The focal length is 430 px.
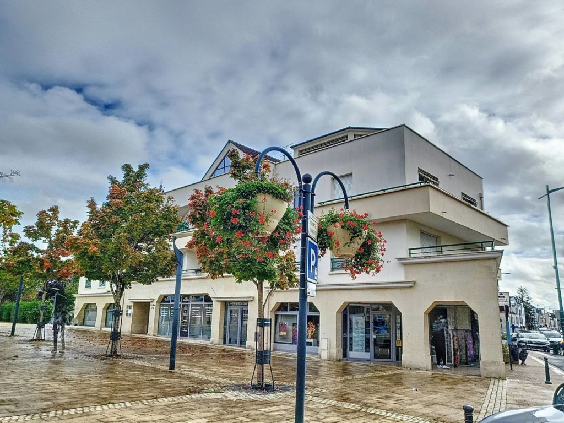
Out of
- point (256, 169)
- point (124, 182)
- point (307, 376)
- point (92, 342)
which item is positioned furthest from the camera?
point (92, 342)

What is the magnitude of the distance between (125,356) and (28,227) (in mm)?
9445

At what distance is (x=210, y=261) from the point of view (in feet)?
36.8

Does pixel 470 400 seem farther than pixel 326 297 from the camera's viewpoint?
No

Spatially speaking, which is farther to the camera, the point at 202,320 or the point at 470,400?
the point at 202,320

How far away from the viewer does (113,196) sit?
16.3 meters

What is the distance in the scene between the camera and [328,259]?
20.0m

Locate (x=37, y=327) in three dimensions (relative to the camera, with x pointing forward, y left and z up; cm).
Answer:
(2245, 1270, -603)

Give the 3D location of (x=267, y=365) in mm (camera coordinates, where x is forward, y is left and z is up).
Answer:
(15242, 496, -5435)

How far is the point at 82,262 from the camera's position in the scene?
1538 cm

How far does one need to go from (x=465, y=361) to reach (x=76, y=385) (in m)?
16.0

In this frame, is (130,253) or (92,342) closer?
(130,253)

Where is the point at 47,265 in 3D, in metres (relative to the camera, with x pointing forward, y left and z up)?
(19.02, 10.32, -2.39)

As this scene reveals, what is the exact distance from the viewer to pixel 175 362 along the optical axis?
15438mm

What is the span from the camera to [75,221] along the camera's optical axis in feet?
63.0

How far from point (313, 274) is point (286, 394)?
5.04 m

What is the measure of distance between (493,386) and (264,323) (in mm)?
7359

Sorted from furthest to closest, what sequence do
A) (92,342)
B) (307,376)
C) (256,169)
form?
1. (92,342)
2. (307,376)
3. (256,169)

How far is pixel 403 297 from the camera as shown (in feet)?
57.1

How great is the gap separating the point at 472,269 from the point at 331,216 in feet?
31.7

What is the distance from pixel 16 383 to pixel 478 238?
19.7 meters

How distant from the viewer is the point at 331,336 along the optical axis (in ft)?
62.6

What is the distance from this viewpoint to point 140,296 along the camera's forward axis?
31.3 meters
